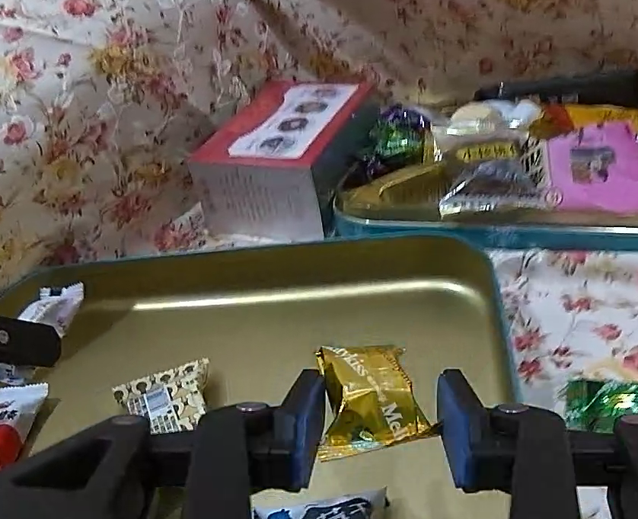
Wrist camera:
Measured from the camera, the spot at pixel (432, 68) is 48.4 cm away.
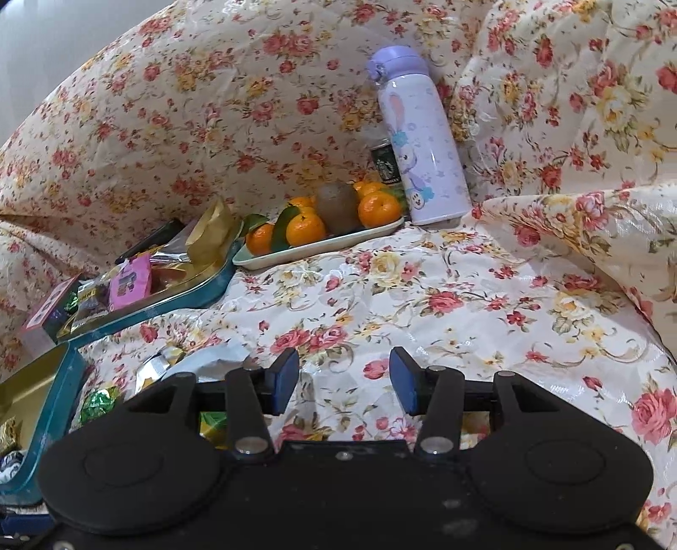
Measured from the camera, the spot at pixel (469, 100) is 28.2 cm away.
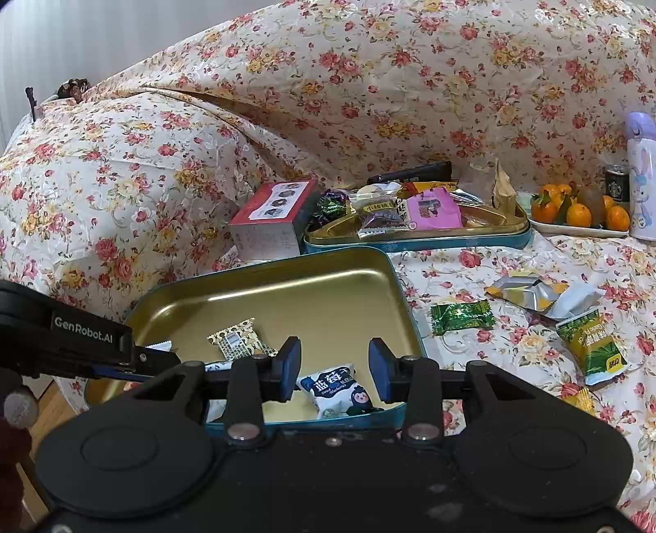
Measured from the camera, the spot at pixel (145, 143) is 35.1 cm away.
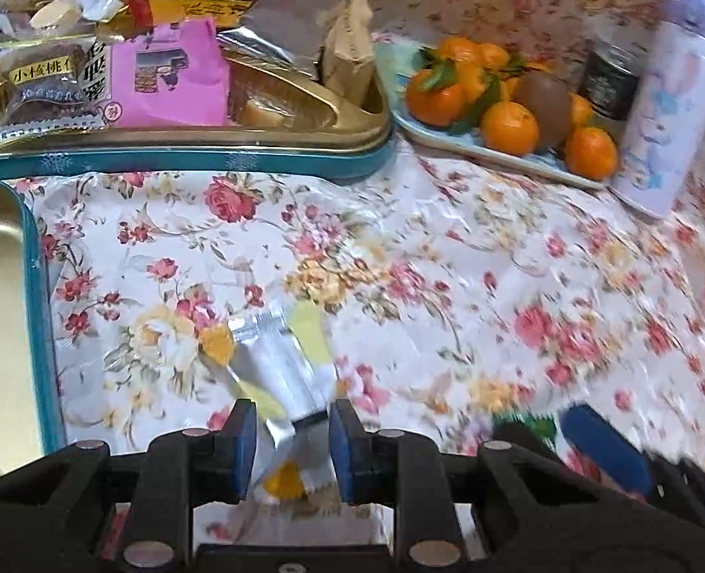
Measured from the camera, the spot at pixel (147, 102) is 22.8 cm away.
